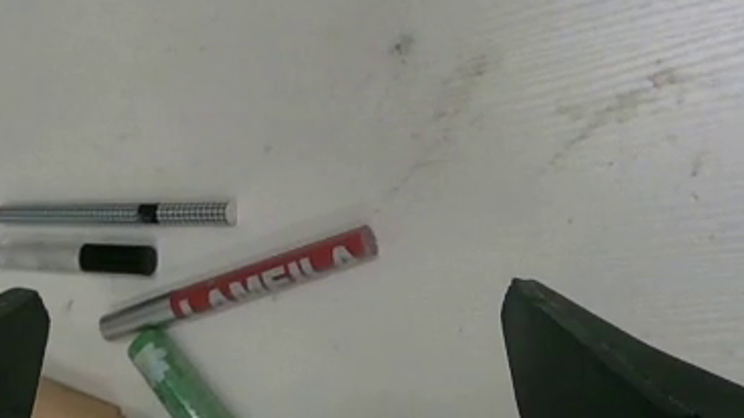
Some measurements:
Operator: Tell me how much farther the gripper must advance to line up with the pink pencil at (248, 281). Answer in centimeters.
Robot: 10.6
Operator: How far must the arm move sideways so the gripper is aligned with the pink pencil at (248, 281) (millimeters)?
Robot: left: 16
